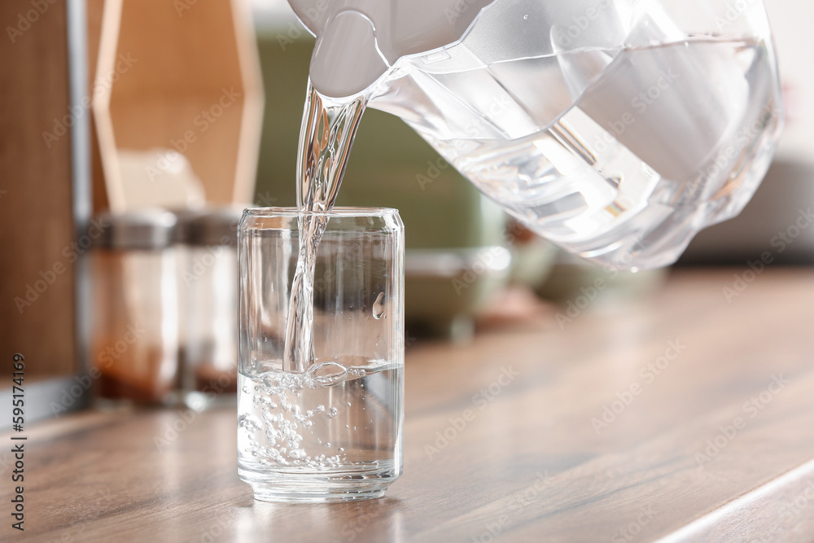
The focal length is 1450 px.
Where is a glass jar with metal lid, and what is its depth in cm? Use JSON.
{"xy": [210, 307], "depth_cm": 86.8}
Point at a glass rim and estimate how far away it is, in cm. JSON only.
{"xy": [331, 212], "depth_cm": 62.5}
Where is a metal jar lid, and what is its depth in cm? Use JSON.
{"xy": [137, 229], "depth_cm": 84.1}
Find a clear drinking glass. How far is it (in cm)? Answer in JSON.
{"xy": [343, 369], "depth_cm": 62.2}
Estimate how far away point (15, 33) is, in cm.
81.8
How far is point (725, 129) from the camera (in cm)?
64.8
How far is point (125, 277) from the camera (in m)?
0.843
